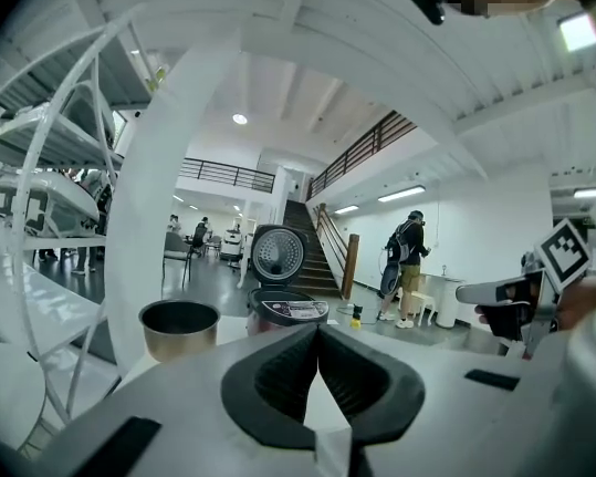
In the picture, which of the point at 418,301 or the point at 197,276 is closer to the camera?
the point at 418,301

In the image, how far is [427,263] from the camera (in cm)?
258.6

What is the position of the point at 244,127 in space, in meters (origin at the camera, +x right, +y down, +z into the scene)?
(-2.042, -4.126, 5.533)

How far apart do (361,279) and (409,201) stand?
2.432m

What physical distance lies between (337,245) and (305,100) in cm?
461.2

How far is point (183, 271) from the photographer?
9.837ft

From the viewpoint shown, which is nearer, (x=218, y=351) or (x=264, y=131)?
(x=218, y=351)

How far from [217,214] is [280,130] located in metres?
3.944

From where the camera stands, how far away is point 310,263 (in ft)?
12.015

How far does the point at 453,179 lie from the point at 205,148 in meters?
7.345

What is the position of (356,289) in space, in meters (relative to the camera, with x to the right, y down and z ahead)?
(1.449, 1.273, 3.871)

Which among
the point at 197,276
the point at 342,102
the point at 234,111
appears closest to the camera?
the point at 197,276

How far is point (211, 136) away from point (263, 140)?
193.8 cm

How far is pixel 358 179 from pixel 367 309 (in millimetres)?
2589

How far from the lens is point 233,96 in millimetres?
4481

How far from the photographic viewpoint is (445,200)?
2.393 m

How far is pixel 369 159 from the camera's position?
293.3 centimetres

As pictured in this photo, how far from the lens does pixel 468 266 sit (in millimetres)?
1838

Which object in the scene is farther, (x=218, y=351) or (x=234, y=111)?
(x=234, y=111)

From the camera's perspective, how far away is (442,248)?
2.336m

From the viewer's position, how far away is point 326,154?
6235 mm

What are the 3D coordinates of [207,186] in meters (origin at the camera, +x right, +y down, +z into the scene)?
(-3.271, -1.868, 5.562)

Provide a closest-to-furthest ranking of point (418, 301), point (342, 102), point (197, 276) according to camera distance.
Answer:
point (418, 301), point (197, 276), point (342, 102)
